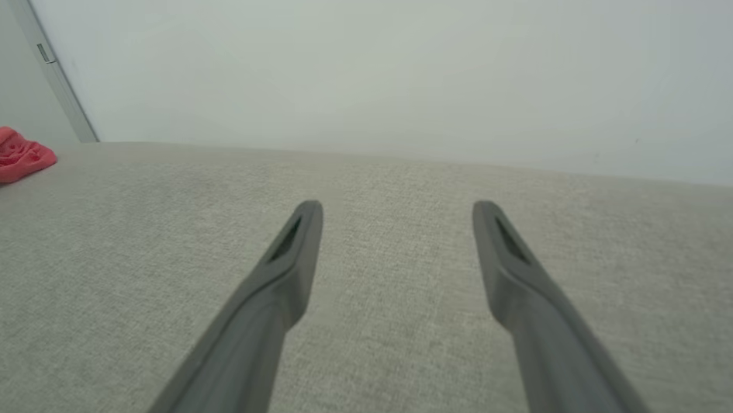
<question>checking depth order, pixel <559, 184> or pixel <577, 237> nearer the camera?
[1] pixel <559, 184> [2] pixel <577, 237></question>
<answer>[2] pixel <577, 237></answer>
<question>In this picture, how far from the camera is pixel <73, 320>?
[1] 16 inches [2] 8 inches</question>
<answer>[2] 8 inches</answer>
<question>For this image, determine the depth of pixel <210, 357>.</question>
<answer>3 inches</answer>
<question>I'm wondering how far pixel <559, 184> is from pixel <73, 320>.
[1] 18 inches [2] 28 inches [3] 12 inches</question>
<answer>[3] 12 inches</answer>
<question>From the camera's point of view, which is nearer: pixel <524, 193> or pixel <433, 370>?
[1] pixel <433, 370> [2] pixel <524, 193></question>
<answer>[1] pixel <433, 370></answer>
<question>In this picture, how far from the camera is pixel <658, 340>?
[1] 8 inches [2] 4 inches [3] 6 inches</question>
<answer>[3] 6 inches</answer>
